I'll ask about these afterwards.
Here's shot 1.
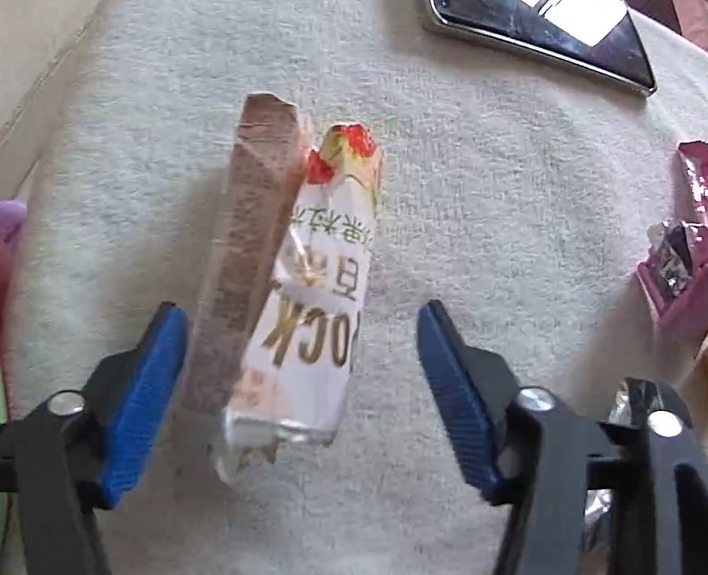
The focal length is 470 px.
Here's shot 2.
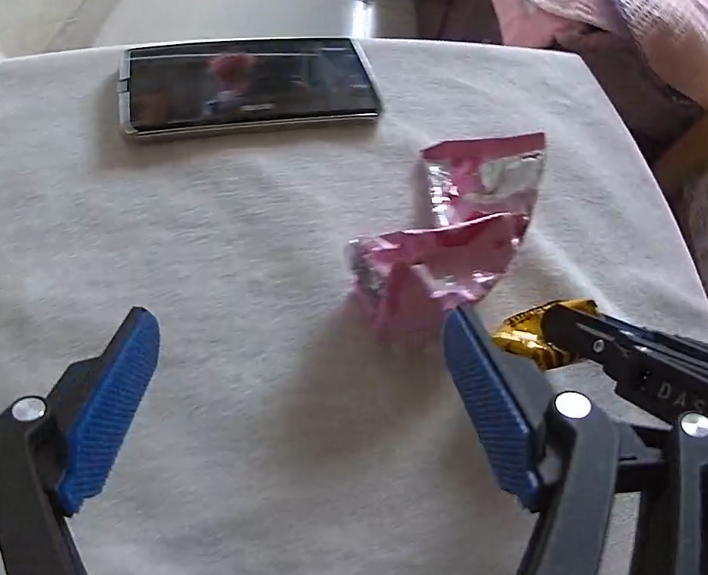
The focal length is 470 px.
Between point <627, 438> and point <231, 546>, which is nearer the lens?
point <627, 438>
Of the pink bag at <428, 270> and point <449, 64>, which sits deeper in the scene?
point <449, 64>
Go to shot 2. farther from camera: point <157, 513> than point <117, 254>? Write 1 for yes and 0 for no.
0
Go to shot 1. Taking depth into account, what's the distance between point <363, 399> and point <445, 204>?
3.0 inches
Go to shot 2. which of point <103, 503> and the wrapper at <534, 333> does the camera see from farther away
the wrapper at <534, 333>
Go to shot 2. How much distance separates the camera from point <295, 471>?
7.8 inches
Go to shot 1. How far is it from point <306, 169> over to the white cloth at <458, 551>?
5.7 inches
